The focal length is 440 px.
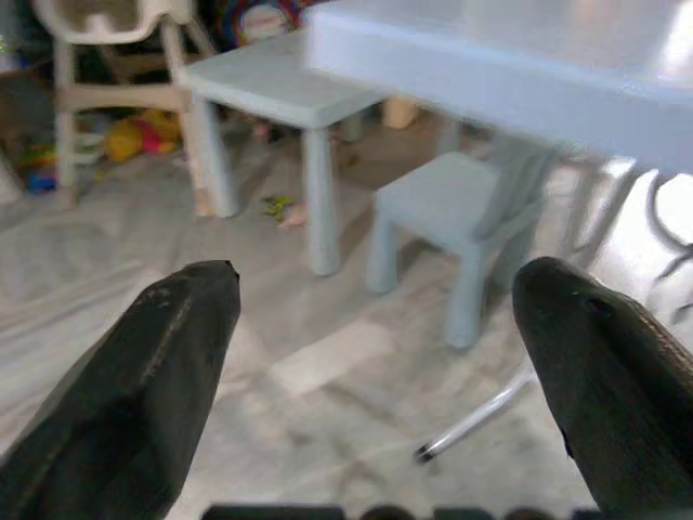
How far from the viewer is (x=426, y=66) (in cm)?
33.9

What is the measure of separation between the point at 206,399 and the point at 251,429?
880 mm

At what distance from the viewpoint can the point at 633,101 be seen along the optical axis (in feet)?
0.847

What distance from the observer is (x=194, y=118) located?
1.341m

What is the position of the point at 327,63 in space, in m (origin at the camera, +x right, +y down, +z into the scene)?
(-0.022, -0.179, 0.402)

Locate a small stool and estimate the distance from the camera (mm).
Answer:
[455,206], 984 mm

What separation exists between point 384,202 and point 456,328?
329 mm

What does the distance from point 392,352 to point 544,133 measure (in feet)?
2.560

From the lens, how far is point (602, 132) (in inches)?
10.79

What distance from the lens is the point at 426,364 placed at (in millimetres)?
994

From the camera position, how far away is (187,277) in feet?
0.274

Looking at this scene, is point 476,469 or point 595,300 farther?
point 476,469

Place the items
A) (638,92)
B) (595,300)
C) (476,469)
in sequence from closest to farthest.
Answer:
(595,300)
(638,92)
(476,469)

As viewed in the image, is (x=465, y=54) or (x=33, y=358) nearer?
(x=465, y=54)

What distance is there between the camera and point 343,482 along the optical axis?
812 mm

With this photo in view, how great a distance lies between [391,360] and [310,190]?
447mm

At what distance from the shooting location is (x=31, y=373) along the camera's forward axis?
0.972 meters

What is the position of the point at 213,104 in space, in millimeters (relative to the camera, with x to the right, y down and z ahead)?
(-366, -414, 1174)
